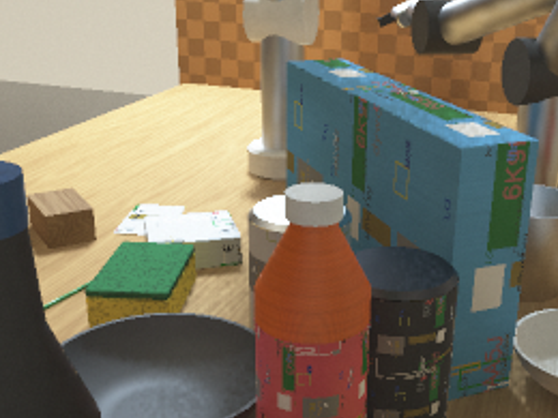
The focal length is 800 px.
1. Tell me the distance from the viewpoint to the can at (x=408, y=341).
Roughly 45.3 centimetres.
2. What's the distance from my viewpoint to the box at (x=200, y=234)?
Roughly 74.5 centimetres.
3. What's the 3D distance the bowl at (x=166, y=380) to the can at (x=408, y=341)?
Roughly 18.9 centimetres.
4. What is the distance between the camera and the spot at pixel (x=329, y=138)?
Roughly 65.9 centimetres.
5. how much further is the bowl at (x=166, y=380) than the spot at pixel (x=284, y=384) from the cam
Roughly 14.2 centimetres.
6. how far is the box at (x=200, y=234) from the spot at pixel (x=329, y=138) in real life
Roughly 16.4 centimetres.
